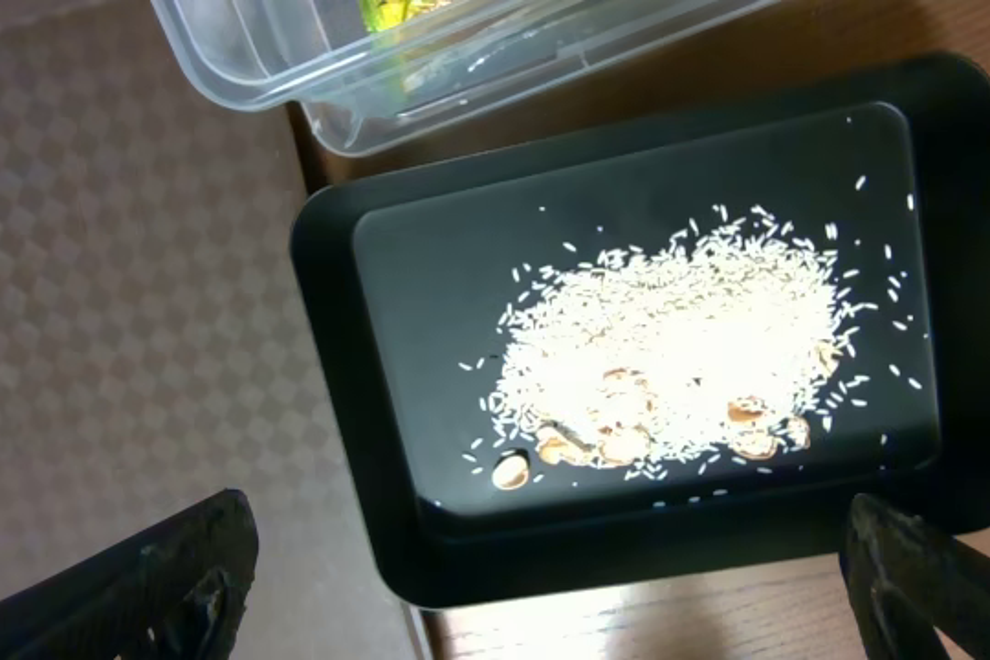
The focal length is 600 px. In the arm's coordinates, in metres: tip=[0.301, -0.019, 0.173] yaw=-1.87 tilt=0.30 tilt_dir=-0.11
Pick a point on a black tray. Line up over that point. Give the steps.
Black tray: at (413, 237)
Going straight down, the gripper lands at: (566, 350)
Offset right in the picture ≈ -0.070 m
Offset up in the picture ≈ 0.051 m
Picture right, in the arm's axes = (cos(yaw), sin(yaw)) = (cos(-1.87), sin(-1.87)) = (-0.295, -0.956)
Picture up, in the arm's axes = (-sin(yaw), cos(yaw)) = (0.956, -0.295)
Move = offset right × picture right + offset up × picture up = -0.070 × (-0.295, -0.956) + 0.051 × (0.956, -0.295) = (0.069, 0.052) m
Goal = tip + move = (0.301, -0.019) + (0.069, 0.052) = (0.370, 0.033) m
Distance to move = √(0.069² + 0.052²) = 0.086 m
Lined up to begin with (within 0.02 m)? 0.086 ≥ 0.02, so no
